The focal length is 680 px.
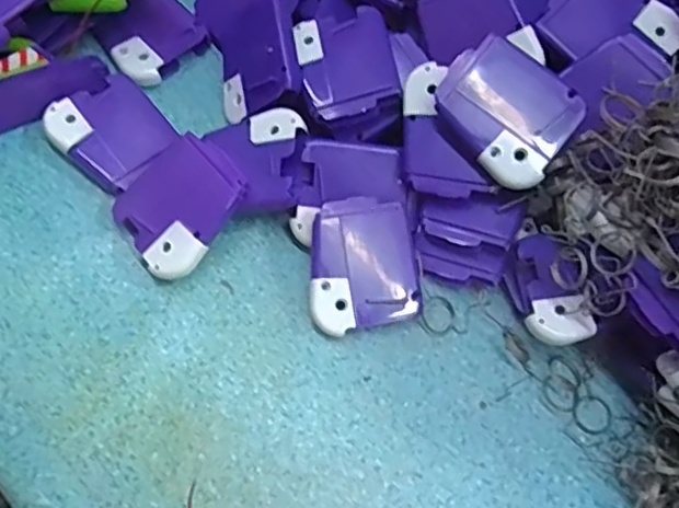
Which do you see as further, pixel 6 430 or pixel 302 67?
pixel 302 67

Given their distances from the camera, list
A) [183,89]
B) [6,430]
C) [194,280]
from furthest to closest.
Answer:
1. [183,89]
2. [194,280]
3. [6,430]

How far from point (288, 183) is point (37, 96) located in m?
0.144

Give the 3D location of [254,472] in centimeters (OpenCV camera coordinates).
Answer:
(-3.7, 9.6, 29.9)

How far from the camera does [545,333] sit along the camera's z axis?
30.7 centimetres

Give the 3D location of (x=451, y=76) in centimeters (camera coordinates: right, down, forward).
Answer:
(5.1, -8.2, 31.2)

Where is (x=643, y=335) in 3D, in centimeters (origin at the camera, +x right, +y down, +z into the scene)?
(13.8, 3.7, 30.9)

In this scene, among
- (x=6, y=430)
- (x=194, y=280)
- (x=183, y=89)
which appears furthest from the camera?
(x=183, y=89)

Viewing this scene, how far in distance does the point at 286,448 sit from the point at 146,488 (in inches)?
2.45

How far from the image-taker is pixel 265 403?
12.23 inches

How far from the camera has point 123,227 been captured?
0.334m

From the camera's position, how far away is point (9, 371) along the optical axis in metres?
0.308

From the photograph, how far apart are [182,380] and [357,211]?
11.3cm

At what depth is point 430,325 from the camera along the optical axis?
1.086 ft

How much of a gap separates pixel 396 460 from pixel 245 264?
11.8 cm

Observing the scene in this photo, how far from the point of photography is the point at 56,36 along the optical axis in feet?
1.149

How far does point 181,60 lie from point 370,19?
4.33 inches

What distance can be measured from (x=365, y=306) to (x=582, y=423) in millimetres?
114

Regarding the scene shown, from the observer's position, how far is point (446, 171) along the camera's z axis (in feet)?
1.048

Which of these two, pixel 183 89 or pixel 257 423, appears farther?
pixel 183 89

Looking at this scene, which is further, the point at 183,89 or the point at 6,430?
the point at 183,89

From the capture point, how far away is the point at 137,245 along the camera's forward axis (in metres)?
0.323

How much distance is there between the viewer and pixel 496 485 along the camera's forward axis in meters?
0.304
